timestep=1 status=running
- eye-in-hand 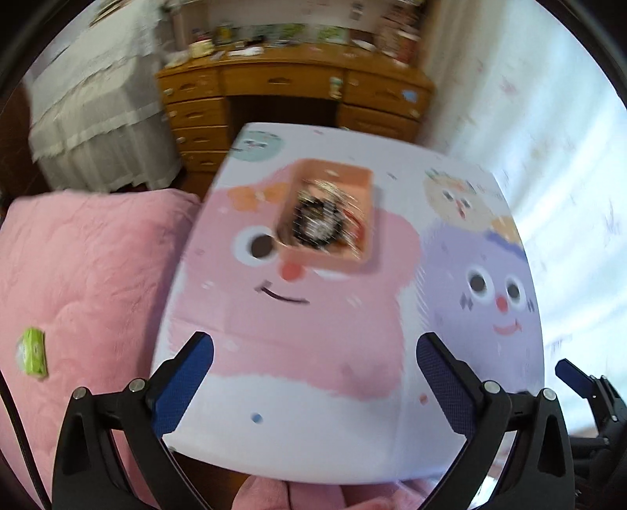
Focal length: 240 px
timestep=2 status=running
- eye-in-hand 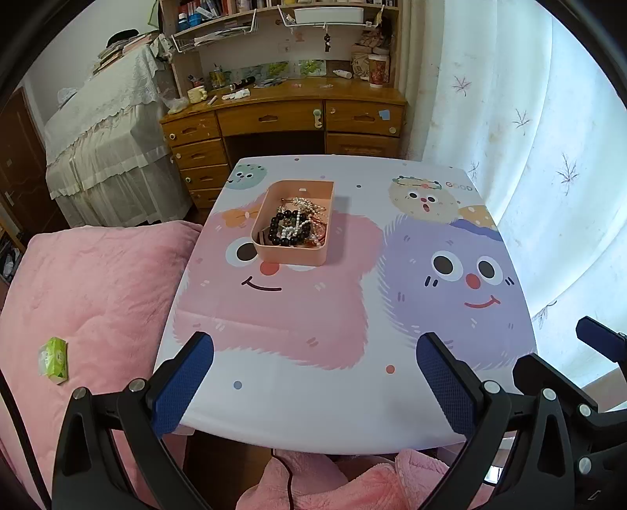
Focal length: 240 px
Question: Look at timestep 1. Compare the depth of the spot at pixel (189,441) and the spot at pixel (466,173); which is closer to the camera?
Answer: the spot at pixel (189,441)

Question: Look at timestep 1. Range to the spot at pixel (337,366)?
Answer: roughly 11.1 inches

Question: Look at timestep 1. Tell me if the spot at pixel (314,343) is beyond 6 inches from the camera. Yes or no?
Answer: yes

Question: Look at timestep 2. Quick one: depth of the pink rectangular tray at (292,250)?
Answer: roughly 15.0 inches

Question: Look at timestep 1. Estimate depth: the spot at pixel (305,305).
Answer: roughly 12.5 inches

